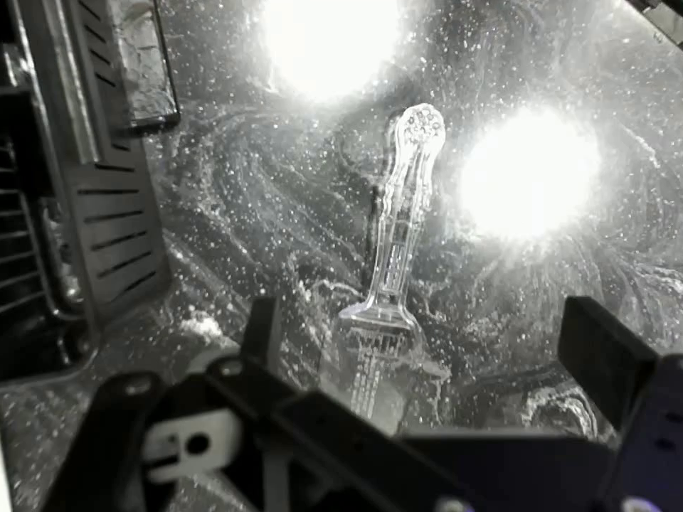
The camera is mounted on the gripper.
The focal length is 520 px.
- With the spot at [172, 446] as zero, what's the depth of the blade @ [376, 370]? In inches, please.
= 7.9
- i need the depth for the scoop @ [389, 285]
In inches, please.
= 11.9
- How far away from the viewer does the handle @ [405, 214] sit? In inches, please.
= 11.7
